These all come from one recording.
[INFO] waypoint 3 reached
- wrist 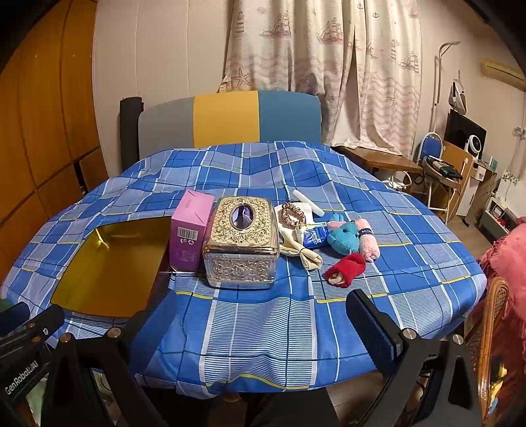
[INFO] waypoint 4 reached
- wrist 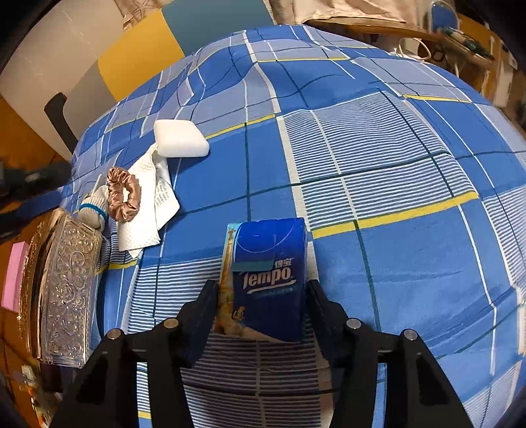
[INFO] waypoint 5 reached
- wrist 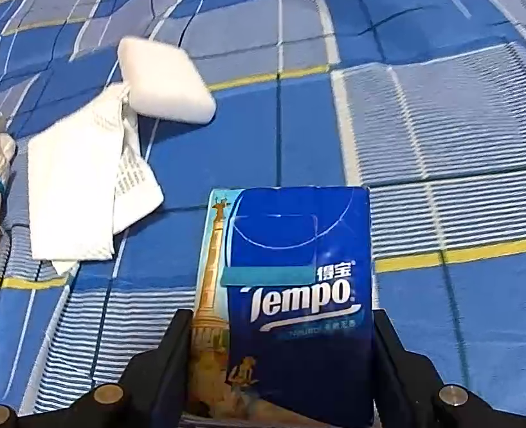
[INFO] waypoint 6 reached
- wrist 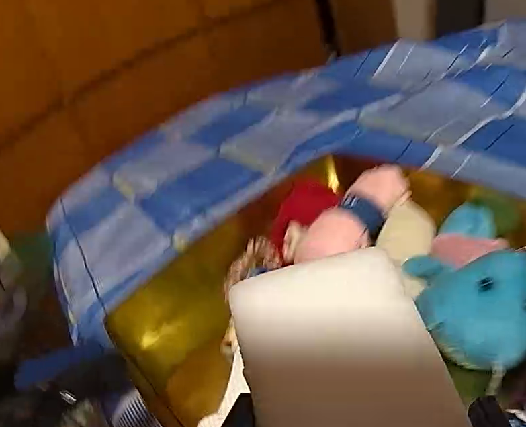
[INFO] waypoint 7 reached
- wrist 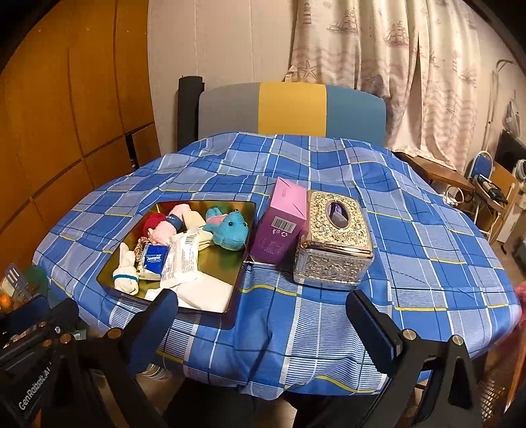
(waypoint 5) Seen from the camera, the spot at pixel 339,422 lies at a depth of 9 cm.
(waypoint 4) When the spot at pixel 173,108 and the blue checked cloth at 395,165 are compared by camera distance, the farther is the spot at pixel 173,108.
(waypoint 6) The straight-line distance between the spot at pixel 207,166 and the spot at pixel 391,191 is 35 cm.
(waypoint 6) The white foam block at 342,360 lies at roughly 11 cm from the camera.
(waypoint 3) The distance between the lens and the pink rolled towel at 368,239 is 42 cm.
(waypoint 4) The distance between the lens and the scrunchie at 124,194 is 18 cm.
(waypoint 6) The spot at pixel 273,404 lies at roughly 11 cm from the camera.
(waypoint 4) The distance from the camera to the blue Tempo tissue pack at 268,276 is 11 cm.
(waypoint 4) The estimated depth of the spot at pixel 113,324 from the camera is 16 cm.
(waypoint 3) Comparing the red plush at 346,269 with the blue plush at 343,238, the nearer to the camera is the red plush.
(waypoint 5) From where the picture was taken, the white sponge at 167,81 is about 25 cm away.
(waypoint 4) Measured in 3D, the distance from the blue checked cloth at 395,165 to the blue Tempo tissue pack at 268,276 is 14 cm.
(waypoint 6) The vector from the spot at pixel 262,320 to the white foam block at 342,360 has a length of 3 cm.
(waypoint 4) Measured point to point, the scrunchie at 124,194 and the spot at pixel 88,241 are 7 cm apart.
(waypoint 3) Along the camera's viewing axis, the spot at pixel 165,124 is 98 cm out.
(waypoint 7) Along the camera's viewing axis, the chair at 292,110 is 96 cm out.
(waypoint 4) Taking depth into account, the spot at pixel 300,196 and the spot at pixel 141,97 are 70 cm apart.
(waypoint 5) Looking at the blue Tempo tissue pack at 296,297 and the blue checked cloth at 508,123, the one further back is the blue checked cloth.
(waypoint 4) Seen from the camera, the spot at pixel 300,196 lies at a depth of 16 cm.
